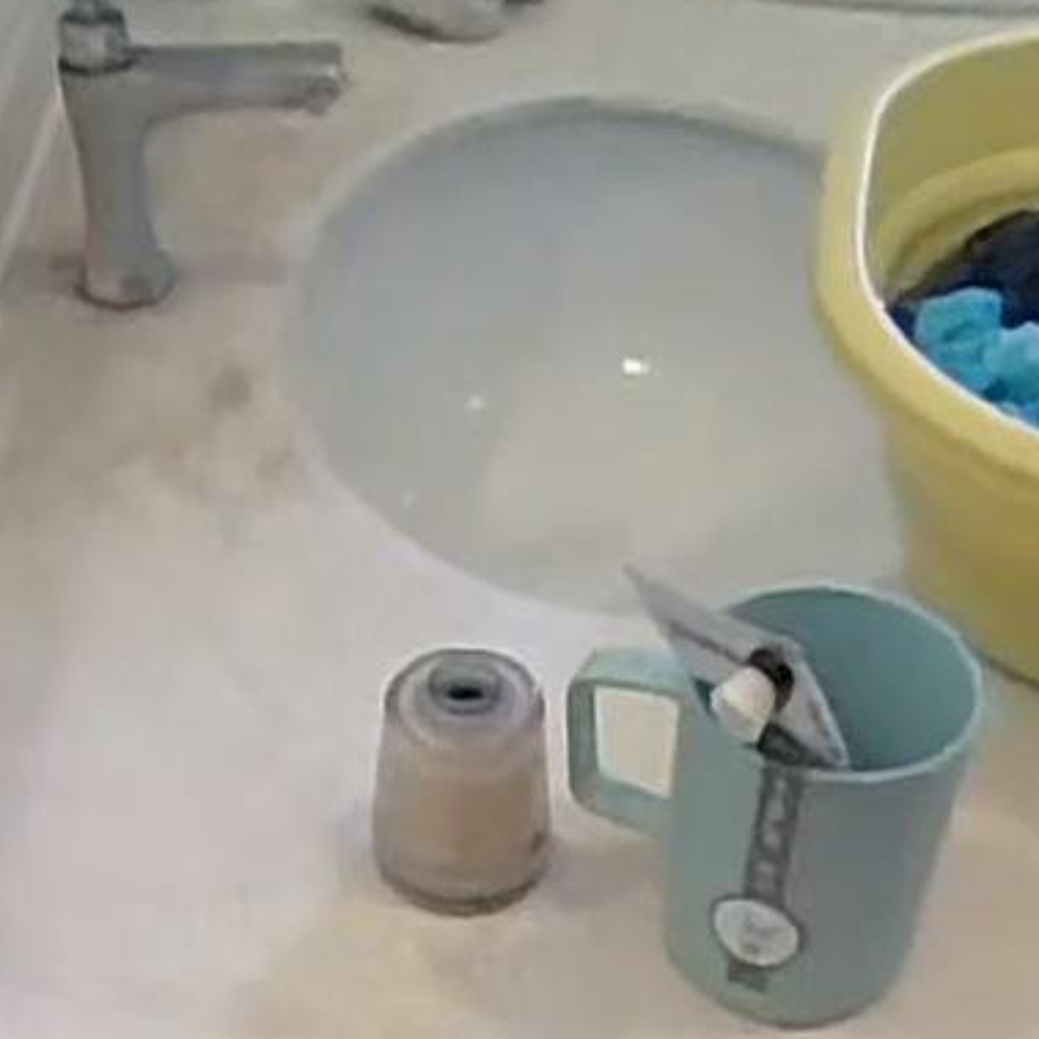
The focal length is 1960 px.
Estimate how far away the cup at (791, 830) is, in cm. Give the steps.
Endpoints: (774, 589), (777, 1029)
Physical size ≈ 12.6 cm
Size in the image = sqrt((777 - 774)^2 + (1029 - 589)^2) = 440 px
Distance = focal length * physical size / size in the image = 1960 * 12.6 / 440 = 56.1 cm
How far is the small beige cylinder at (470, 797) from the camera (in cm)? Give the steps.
Endpoints: (459, 646), (459, 914)
Physical size ≈ 8.2 cm
Size in the image = 914 - 646 = 268 px
Distance = focal length * physical size / size in the image = 1960 * 8.2 / 268 = 60.0 cm
